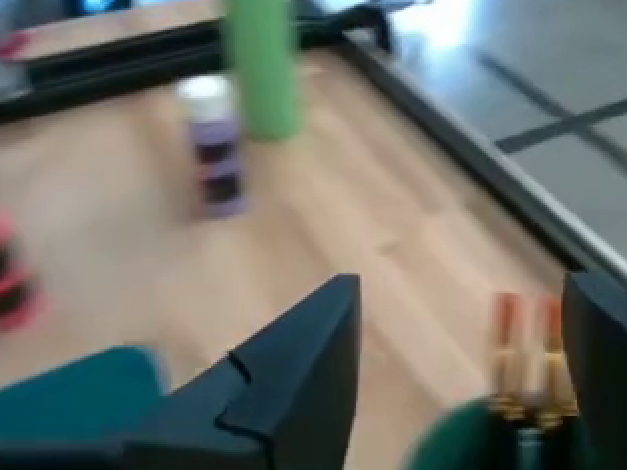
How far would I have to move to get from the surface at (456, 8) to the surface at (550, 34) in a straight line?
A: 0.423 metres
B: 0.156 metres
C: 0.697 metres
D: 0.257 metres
A
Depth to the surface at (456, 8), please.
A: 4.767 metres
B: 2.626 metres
B
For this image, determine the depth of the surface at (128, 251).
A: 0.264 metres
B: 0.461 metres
B
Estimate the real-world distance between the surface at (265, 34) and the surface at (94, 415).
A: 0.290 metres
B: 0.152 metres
A
